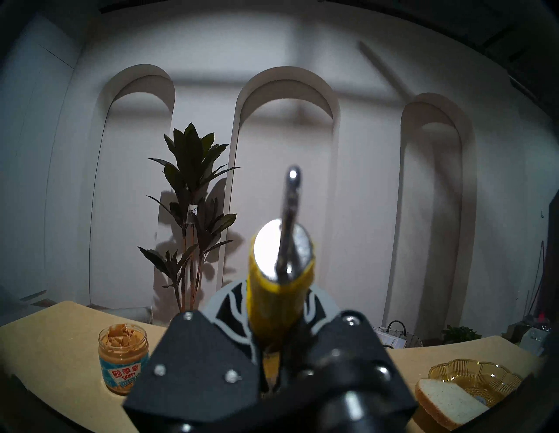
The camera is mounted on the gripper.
camera distance the surface at (345, 243) minus the open jar at pixel (123, 358): 1.31m.
depth to the surface at (151, 77): 1.73m.
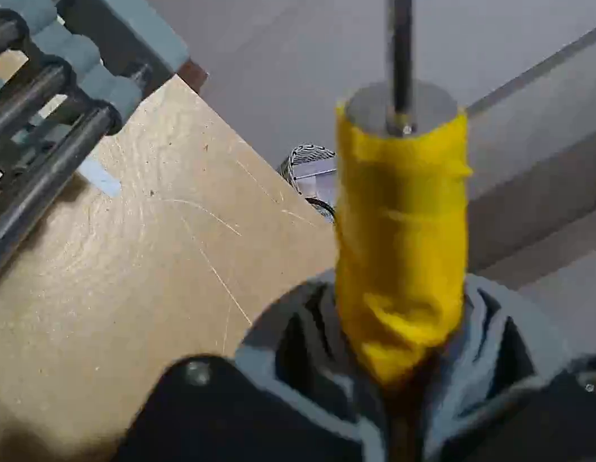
camera distance the surface at (569, 95) minus the surface at (100, 286): 1.41m.
depth to the knife at pixel (399, 234): 0.08m.
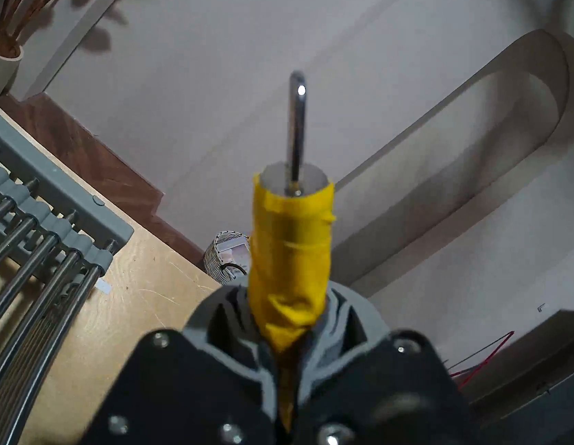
camera distance the surface at (566, 268) minus the knife at pixel (290, 245): 2.45m.
depth to the surface at (168, 78): 1.46m.
